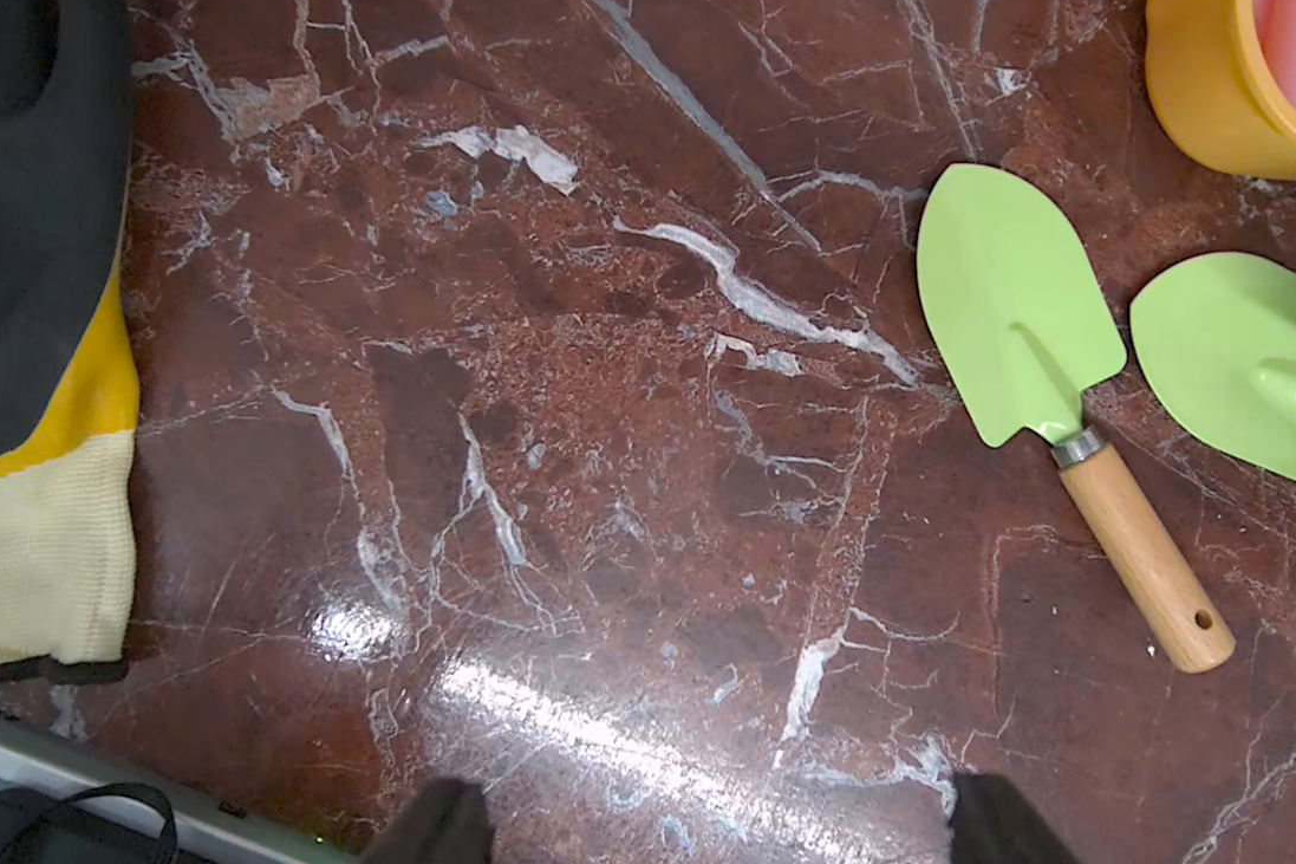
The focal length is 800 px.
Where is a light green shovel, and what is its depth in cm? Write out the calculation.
Position in the image: (1007, 286)
Opposite edges: (956, 166), (1141, 611)
Span in the image = sqrt((1141 - 956)^2 + (611 - 166)^2) = 482 px
Physical span: about 17.0 cm
Distance from the camera = focal length * physical span / span in the image = 800 * 17.0 / 482 = 28.2 cm
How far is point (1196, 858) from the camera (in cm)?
32.0
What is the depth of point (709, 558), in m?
0.295
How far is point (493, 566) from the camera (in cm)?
28.4
